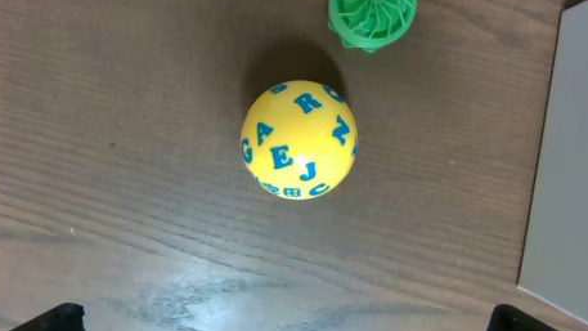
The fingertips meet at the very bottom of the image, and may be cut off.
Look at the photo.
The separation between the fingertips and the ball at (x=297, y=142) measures 4.9 in.
